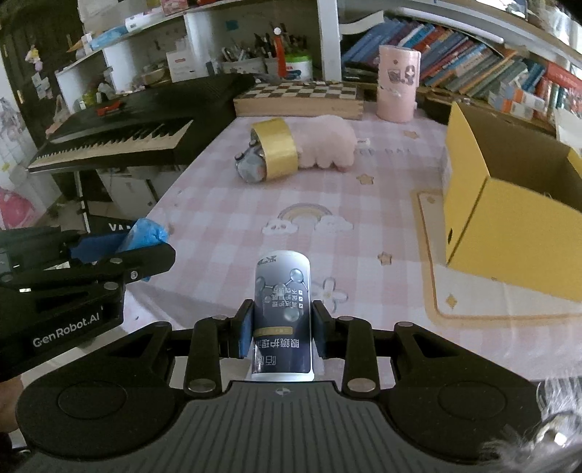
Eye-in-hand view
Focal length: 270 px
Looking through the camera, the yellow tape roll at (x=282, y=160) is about 34 cm away.
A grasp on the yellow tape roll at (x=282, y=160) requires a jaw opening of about 4 cm.
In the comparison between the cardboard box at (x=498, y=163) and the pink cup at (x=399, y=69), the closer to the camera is the cardboard box.
